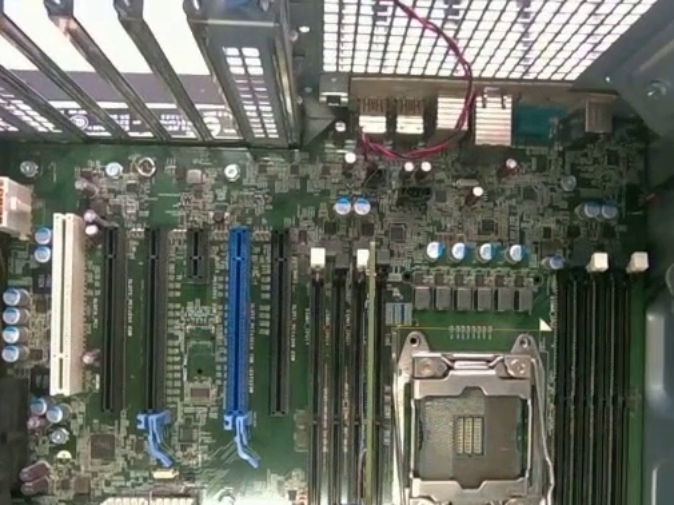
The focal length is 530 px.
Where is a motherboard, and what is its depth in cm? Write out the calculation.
Position in the image: (266, 340)
Edges: (32, 388), (640, 368)
Apparent size = √((640 − 32)² + (388 − 368)²) = 608 px
Real size ≈ 30.6 cm
Depth = focal length × real size ÷ apparent size = 530 × 30.6 ÷ 608 = 26.7 cm
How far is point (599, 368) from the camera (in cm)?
26.4
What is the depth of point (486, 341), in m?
0.266
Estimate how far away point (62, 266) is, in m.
0.247
